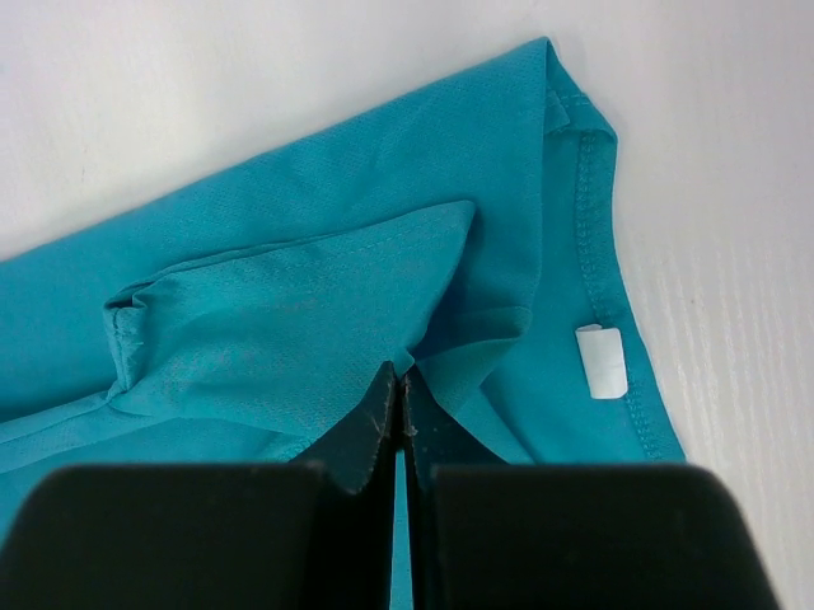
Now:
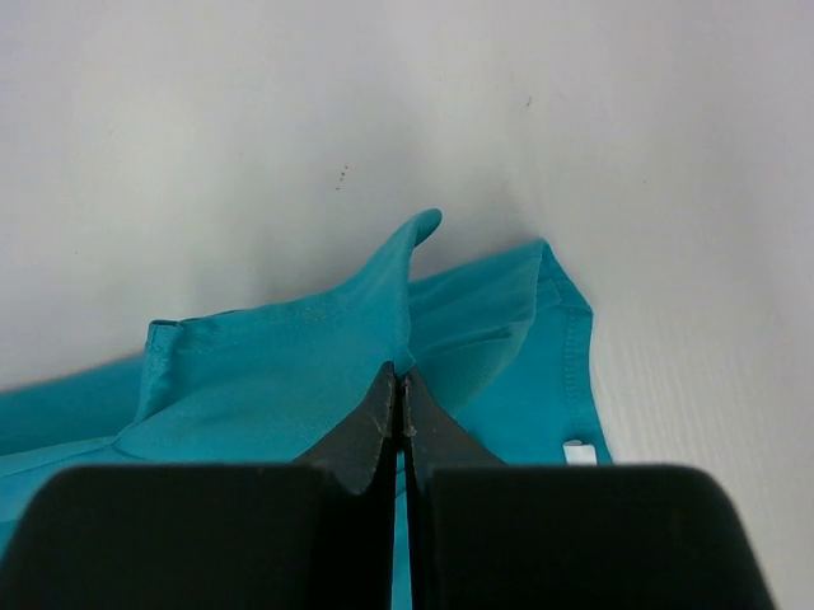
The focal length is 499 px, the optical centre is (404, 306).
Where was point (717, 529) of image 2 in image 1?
on the gripper
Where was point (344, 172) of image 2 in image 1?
out of view
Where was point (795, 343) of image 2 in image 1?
out of view
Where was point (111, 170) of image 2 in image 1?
out of view
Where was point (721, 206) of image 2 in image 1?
out of view
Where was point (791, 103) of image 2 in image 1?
out of view
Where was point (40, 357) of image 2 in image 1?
out of view
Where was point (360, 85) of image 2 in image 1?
out of view
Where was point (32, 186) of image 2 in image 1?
out of view
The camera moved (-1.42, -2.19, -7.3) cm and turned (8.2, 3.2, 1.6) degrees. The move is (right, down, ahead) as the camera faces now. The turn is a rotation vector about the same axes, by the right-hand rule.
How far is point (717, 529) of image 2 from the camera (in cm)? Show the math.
Same point in image 1: it moves with the camera, so can't triangulate
Estimated depth ~ 3.2 cm
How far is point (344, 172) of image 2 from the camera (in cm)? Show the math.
Same point in image 1: out of view, so can't triangulate
Estimated depth ~ 27.1 cm
